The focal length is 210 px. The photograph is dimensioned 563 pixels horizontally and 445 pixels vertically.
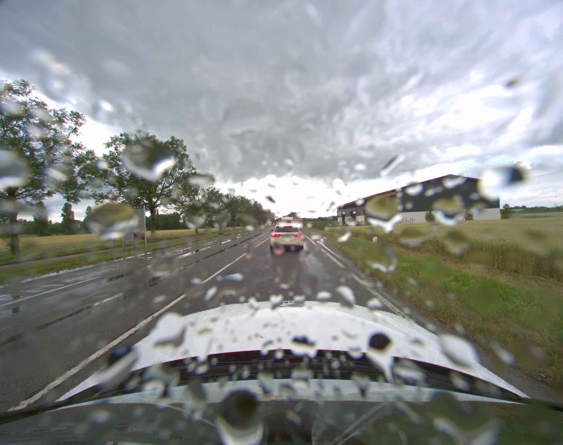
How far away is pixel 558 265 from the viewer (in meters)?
5.61

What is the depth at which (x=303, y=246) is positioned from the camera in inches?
422

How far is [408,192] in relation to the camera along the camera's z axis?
45.7 metres

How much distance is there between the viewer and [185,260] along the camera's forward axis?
9343mm

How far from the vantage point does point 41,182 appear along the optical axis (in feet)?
47.3

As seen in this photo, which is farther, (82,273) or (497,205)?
(497,205)

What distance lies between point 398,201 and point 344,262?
145 feet

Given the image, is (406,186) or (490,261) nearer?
(490,261)

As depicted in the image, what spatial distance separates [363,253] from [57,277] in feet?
37.4

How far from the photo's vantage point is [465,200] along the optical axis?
45.4 m

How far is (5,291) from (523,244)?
51.1ft

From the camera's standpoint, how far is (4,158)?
35.4ft

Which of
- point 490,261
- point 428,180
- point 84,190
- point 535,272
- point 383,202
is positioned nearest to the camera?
point 535,272

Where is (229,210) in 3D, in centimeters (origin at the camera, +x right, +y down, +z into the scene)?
(-1551, -309, 5871)

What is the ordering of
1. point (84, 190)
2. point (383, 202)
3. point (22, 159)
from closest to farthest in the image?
point (22, 159)
point (84, 190)
point (383, 202)

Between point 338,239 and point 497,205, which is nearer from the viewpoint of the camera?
point 338,239

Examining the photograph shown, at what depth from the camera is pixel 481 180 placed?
45.3 m

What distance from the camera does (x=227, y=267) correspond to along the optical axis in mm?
7369

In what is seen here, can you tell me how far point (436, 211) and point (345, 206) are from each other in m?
30.0

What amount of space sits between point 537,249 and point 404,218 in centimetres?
4355

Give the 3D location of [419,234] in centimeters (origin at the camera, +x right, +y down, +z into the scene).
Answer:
(747, 74, 1175)

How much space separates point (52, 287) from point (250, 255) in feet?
20.7

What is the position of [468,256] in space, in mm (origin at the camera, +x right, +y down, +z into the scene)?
(7131, 1374, 8209)
